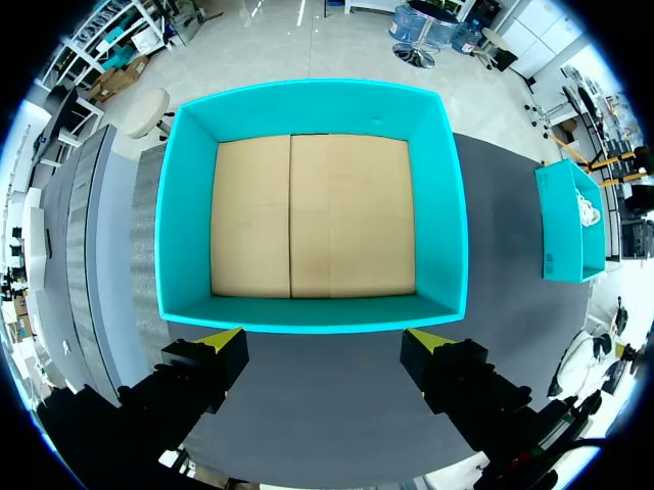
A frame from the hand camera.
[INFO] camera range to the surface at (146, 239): 34.8 cm
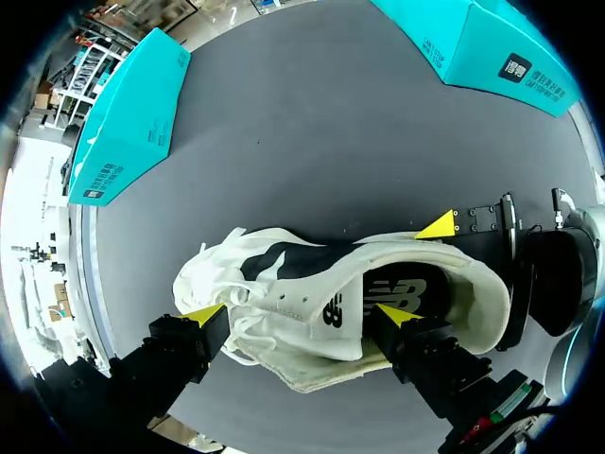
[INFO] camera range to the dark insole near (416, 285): 13.4 cm
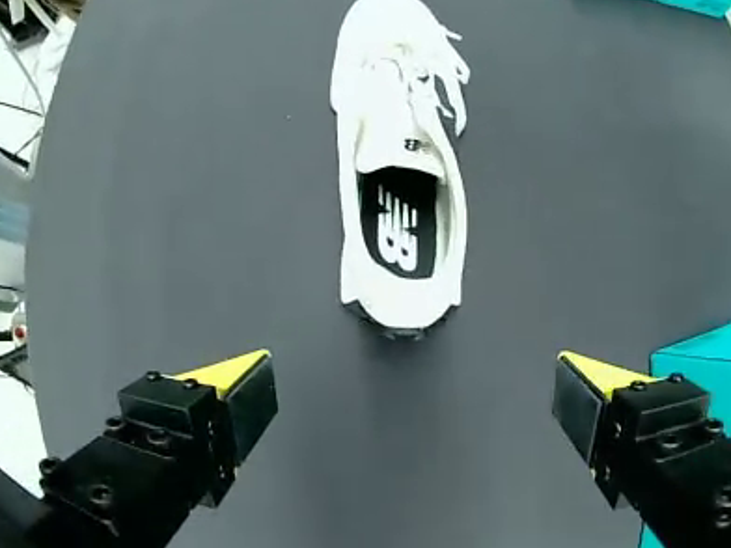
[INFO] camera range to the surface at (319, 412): 30.6 cm
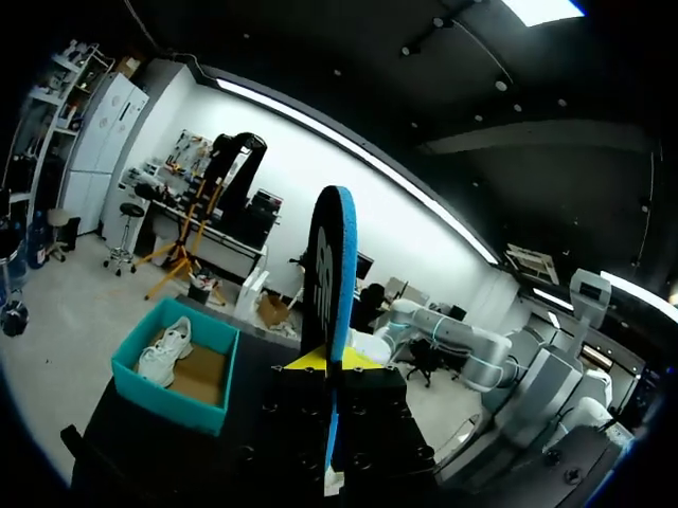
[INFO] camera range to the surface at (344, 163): 307.0 cm
